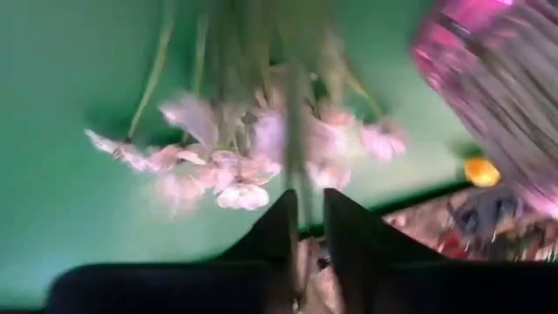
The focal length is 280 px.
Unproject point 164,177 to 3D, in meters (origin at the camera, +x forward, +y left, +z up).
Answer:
(0.172, 0.071, -0.012)

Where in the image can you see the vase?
[501, 105]

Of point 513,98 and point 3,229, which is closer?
point 513,98

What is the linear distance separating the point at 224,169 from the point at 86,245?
0.14 meters

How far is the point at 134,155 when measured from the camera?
0.14 meters

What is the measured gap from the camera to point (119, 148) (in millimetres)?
136

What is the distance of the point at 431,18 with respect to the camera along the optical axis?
131mm

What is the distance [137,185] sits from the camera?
171mm

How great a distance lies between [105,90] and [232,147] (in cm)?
6.2

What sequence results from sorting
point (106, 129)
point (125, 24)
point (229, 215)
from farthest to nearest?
point (229, 215)
point (106, 129)
point (125, 24)

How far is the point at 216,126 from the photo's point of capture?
0.14m

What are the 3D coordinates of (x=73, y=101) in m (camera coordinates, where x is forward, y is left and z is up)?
(0.112, 0.083, 0.022)

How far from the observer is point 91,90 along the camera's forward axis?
11.1cm

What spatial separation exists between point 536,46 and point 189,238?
0.27m

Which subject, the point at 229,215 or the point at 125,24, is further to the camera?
the point at 229,215

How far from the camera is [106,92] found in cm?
11.4

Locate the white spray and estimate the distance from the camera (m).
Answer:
(236, 170), 0.161 m

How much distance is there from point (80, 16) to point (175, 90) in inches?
1.59

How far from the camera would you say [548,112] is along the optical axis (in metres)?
0.10
